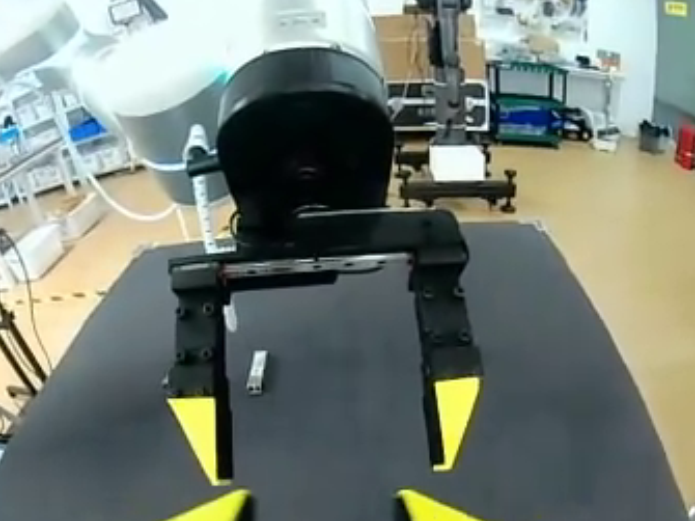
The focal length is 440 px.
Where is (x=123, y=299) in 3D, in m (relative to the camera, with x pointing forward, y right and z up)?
(0.587, -0.330, -0.048)

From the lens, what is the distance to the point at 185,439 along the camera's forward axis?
36.2 centimetres

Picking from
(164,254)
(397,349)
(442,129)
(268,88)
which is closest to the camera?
(268,88)

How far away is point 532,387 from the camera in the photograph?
377 millimetres

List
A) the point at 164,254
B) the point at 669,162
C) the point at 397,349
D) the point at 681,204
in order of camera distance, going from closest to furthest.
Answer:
the point at 397,349 → the point at 164,254 → the point at 681,204 → the point at 669,162

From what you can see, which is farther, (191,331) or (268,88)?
(191,331)

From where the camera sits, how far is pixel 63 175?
3.686m

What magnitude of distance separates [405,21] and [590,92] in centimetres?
189.6

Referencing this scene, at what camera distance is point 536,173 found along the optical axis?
2892 millimetres

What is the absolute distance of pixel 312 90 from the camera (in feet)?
0.466

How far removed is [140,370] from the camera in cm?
44.9

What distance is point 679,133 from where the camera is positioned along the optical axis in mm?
3094

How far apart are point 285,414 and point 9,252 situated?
323.5cm

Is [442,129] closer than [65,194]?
Yes

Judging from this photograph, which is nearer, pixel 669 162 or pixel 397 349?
pixel 397 349

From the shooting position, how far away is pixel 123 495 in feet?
1.007

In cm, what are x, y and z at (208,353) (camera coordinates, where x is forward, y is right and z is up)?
(17.6, -5.9, -3.8)

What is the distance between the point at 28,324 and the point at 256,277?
8.194ft

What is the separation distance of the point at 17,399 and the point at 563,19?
4.678 m

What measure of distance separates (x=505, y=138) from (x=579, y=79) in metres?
1.081

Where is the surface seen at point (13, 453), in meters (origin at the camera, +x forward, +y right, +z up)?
(0.349, -0.378, -0.196)

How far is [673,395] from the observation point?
1173 millimetres

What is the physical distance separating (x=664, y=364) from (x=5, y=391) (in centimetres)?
282.7
